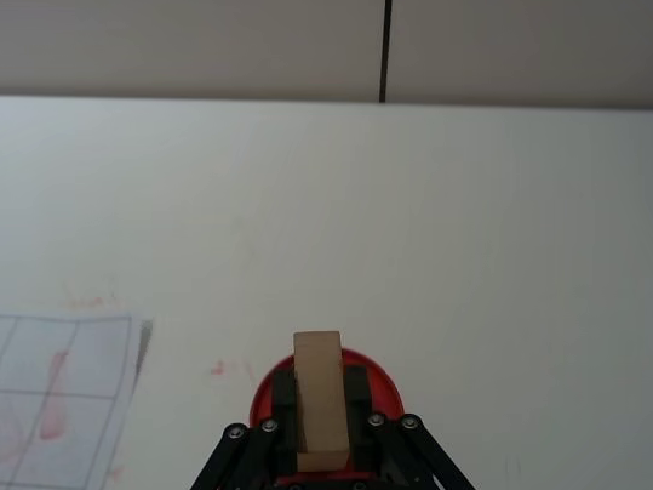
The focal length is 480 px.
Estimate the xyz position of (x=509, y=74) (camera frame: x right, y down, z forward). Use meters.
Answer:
(0.130, -0.122, 0.346)

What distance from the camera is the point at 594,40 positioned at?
1.070ft

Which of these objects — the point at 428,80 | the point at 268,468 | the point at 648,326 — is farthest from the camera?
the point at 428,80

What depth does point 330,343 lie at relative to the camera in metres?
0.167

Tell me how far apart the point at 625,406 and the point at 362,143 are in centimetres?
20.7

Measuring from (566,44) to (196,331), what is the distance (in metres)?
0.304

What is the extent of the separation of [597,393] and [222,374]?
7.08 inches

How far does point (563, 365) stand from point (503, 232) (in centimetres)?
8.1

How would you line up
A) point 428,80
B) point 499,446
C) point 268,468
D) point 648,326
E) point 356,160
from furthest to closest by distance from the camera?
point 428,80, point 356,160, point 648,326, point 499,446, point 268,468

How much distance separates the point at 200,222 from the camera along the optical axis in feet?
0.924

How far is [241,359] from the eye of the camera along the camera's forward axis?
235mm

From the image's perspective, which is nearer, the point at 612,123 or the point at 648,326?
the point at 648,326

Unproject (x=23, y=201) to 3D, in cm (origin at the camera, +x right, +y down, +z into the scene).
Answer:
(-18.9, -2.7, 29.0)

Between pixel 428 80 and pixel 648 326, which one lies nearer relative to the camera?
pixel 648 326

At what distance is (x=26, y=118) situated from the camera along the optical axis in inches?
13.18

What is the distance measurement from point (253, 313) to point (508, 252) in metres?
0.145

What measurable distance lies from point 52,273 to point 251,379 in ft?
0.432

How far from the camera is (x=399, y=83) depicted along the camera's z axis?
0.357 meters

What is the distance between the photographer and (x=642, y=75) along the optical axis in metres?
0.339

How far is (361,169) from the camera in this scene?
30.6 centimetres

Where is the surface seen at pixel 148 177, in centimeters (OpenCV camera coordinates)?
(-11.4, -4.3, 30.1)

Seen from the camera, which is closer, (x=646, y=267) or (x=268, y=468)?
(x=268, y=468)

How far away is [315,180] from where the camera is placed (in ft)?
0.985
